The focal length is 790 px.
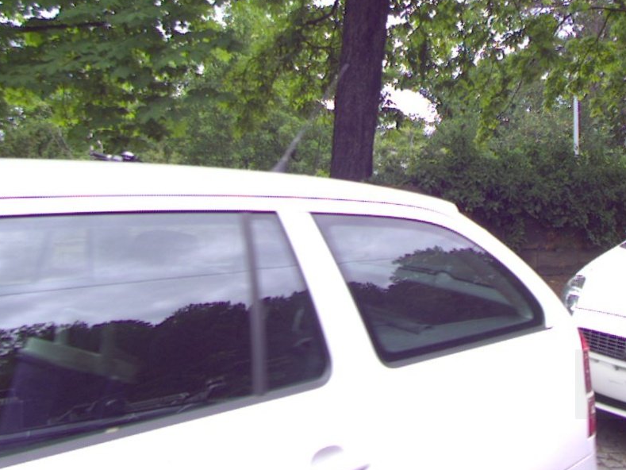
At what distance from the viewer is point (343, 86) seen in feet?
28.1

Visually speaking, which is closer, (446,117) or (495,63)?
(495,63)

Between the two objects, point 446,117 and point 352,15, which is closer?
point 352,15

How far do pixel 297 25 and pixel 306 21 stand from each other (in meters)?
0.17

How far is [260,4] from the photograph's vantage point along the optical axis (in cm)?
953

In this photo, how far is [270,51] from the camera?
11430mm

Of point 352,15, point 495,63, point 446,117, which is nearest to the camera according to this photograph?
point 352,15

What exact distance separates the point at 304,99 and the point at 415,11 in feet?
8.68

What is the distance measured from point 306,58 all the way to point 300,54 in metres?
1.24

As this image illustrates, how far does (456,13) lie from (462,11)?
0.21 m

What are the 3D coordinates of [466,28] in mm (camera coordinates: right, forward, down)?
(2179, 10898, -2811)

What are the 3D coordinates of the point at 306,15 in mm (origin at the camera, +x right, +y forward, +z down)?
(-74, 10861, -2951)

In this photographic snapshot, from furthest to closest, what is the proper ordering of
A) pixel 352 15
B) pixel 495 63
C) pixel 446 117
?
pixel 446 117 > pixel 495 63 > pixel 352 15

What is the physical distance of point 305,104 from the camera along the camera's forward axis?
12698 millimetres

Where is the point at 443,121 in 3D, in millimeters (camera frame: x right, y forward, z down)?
(6262, 37241, -5240)

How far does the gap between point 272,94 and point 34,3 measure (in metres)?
4.40

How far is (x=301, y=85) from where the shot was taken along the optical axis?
41.6 ft

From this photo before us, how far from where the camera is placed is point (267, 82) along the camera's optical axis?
472 inches

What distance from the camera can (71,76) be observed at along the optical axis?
8946 mm

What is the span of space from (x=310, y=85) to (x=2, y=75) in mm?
5569

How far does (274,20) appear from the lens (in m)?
11.5

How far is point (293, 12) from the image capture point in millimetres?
10834
